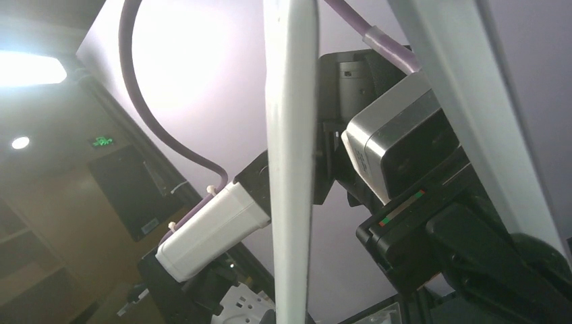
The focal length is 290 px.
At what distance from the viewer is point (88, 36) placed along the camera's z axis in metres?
0.65

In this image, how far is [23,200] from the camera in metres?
2.39

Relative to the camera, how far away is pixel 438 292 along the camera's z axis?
61.0 cm

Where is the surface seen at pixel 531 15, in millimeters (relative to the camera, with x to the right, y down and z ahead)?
(395, -233, 460)

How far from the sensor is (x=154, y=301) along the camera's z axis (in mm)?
367

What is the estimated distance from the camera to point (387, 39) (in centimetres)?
15.0

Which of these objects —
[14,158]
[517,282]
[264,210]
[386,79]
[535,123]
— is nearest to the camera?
[517,282]

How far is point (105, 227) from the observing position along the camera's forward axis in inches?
103.35

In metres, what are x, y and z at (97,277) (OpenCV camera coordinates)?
(-1.590, 0.980, 2.482)

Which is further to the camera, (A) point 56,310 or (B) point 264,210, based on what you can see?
(A) point 56,310

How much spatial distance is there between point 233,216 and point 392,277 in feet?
0.58

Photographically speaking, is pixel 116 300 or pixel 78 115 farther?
pixel 78 115

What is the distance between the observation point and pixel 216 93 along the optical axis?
62.3 cm

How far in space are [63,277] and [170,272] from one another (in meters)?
2.74

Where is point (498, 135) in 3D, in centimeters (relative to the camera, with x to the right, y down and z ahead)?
(6.0, -0.8, 8.0)

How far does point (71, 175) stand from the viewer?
261.7 centimetres

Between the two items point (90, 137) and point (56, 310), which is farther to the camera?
point (90, 137)

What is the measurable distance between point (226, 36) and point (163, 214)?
1.600ft

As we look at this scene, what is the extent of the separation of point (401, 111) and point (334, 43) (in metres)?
0.47

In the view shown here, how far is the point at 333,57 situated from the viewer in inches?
8.21

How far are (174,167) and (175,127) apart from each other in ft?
0.32

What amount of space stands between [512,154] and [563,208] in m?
0.62

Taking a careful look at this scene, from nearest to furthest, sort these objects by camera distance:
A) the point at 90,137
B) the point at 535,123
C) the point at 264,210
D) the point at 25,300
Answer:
the point at 264,210 < the point at 535,123 < the point at 25,300 < the point at 90,137
